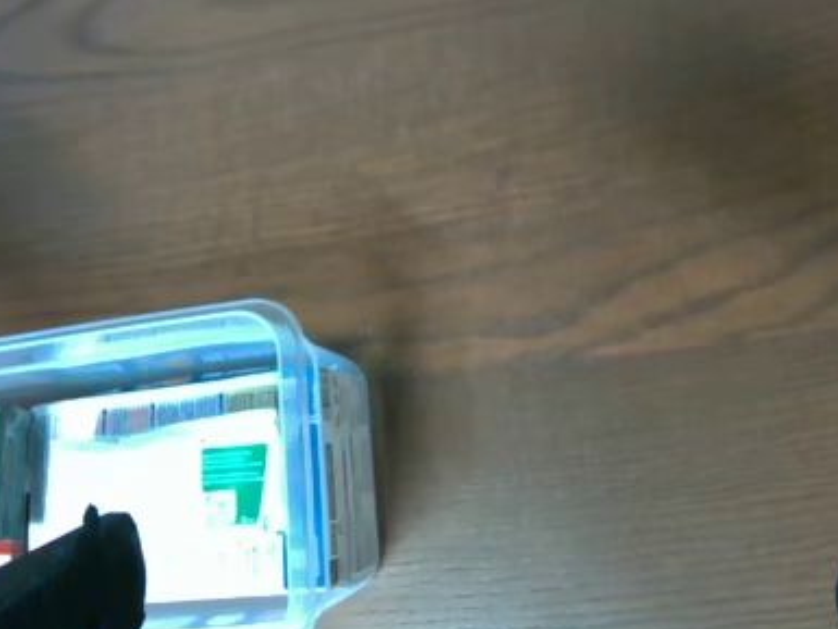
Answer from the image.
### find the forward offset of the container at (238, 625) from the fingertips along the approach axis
~14.1cm

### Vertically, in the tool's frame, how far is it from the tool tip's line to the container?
16.8cm down

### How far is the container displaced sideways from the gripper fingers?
10.6cm to the left

